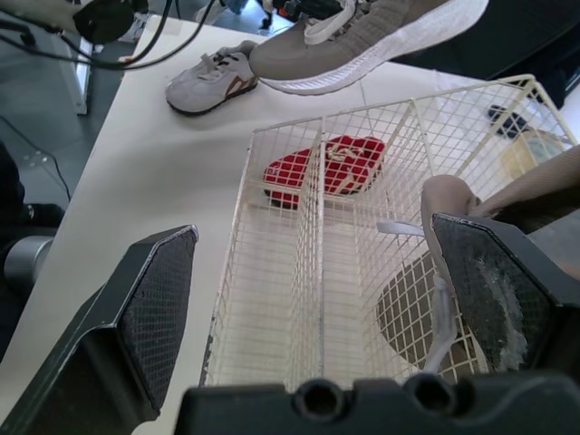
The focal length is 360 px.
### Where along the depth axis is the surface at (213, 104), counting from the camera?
approximately 48.9 centimeters

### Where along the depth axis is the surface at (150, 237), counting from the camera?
approximately 8.3 centimeters

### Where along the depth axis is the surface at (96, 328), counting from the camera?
approximately 5.8 centimeters

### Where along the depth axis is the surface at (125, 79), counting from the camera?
approximately 50.9 centimeters

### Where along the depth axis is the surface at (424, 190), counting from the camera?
approximately 19.2 centimeters

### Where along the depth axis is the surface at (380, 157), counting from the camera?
approximately 38.4 centimeters

